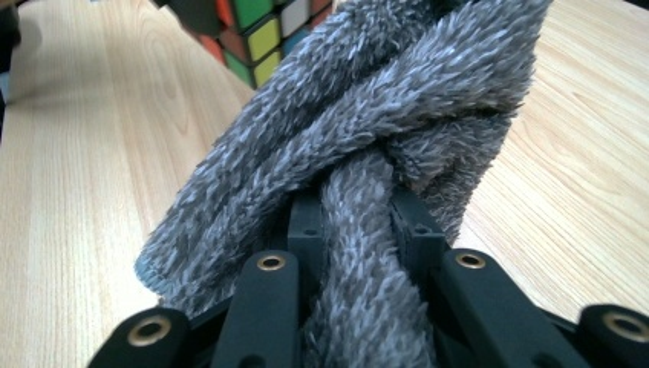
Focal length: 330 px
1. Tell me the distance from the camera to the bunched cloth located at (368, 138). Use millimetres. No need to be exact. Say it as you would aloud.
eighty-two millimetres
2. Tell me how far it is between the spot at (470, 235) and the spot at (504, 232). Use millimetres. No need to be exact. Say it as you would aloud.
twenty millimetres
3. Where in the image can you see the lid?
not in this picture
4. how far behind the spot at (384, 345), depth-wise, is the spot at (613, 236)? Use millimetres. No need to be exact. Say it as you would aloud.
one hundred twenty-eight millimetres
